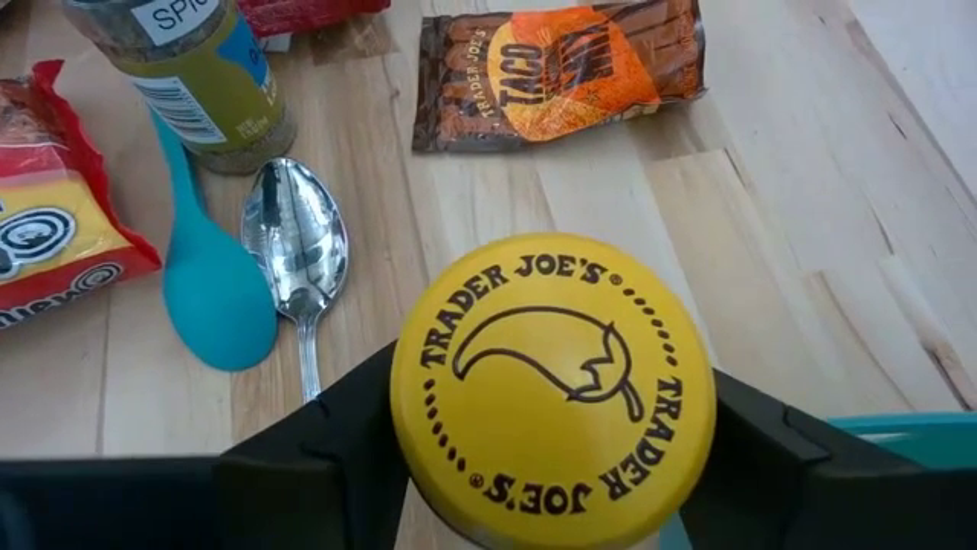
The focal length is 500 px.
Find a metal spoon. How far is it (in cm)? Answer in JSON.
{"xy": [298, 251], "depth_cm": 17.9}
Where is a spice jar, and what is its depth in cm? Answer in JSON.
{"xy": [193, 77], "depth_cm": 16.1}
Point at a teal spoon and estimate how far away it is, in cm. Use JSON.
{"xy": [206, 298], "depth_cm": 17.8}
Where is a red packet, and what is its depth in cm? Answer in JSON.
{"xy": [45, 214], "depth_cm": 16.6}
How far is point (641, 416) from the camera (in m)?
0.071
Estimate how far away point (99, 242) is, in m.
0.166
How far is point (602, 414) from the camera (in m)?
0.070
